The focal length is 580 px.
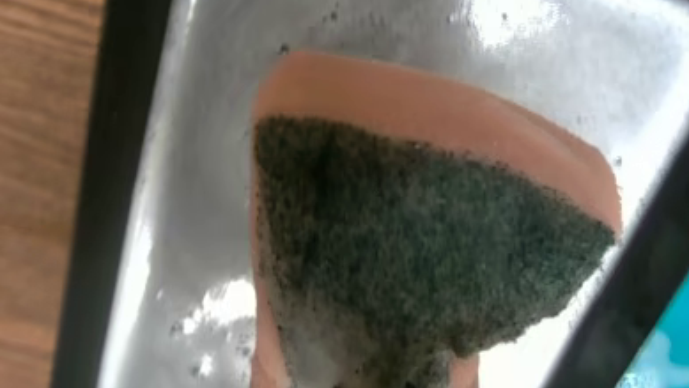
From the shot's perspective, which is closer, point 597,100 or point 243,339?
point 597,100

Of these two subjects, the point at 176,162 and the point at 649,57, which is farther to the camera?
the point at 176,162

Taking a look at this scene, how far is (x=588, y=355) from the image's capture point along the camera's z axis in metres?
0.20

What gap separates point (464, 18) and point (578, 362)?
0.13 meters

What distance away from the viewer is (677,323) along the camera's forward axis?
21.5cm

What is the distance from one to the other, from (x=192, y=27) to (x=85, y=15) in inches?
1.64

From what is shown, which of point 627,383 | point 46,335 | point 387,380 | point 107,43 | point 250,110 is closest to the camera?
point 387,380

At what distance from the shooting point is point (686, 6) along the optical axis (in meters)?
0.17

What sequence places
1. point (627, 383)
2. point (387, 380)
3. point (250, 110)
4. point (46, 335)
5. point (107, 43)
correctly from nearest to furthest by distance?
1. point (387, 380)
2. point (107, 43)
3. point (250, 110)
4. point (627, 383)
5. point (46, 335)

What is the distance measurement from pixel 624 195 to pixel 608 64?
0.152ft

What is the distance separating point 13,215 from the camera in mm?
237

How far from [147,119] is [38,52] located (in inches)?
1.94

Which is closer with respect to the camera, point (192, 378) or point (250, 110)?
point (250, 110)

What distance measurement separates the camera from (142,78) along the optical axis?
0.626ft

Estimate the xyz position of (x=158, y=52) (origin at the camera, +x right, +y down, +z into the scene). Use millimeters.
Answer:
(-61, -47, 194)

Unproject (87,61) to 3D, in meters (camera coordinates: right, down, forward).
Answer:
(-0.092, -0.047, 0.211)

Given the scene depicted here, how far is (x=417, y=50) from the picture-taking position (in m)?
0.19

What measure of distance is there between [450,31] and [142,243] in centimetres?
13.8

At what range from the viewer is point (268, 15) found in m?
0.19

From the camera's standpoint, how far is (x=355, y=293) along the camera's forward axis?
0.321 feet

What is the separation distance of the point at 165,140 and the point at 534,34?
131 mm

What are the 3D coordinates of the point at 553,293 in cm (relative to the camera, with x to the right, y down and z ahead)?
(3.9, 1.9, 10.5)

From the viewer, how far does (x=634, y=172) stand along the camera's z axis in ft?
0.63
